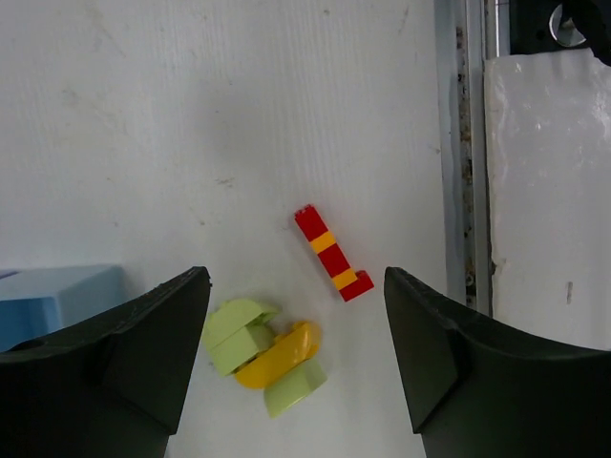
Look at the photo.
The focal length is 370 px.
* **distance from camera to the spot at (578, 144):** 0.262 metres
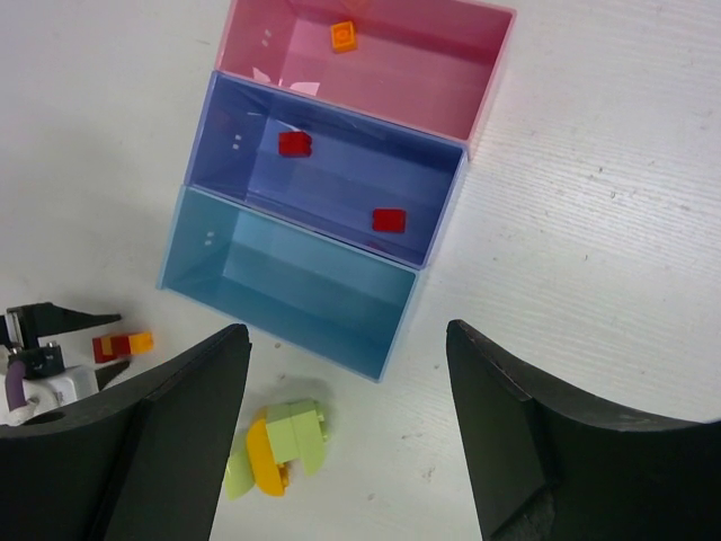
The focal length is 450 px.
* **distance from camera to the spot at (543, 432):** 0.069 metres
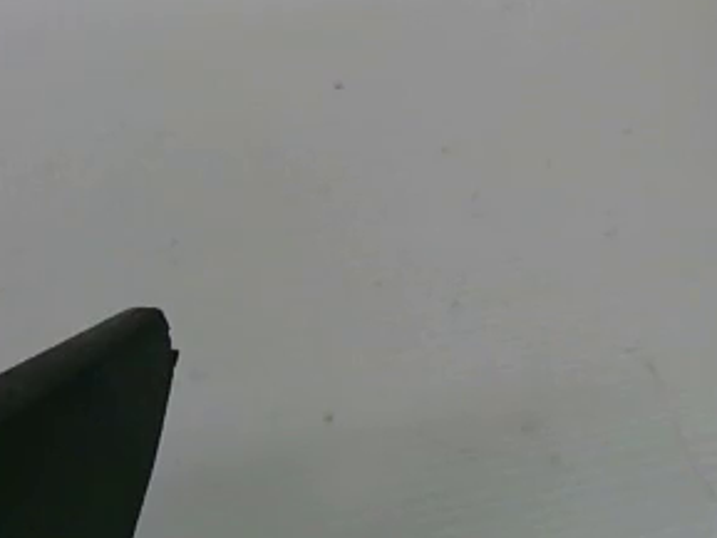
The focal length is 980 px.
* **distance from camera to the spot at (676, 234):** 0.322 metres
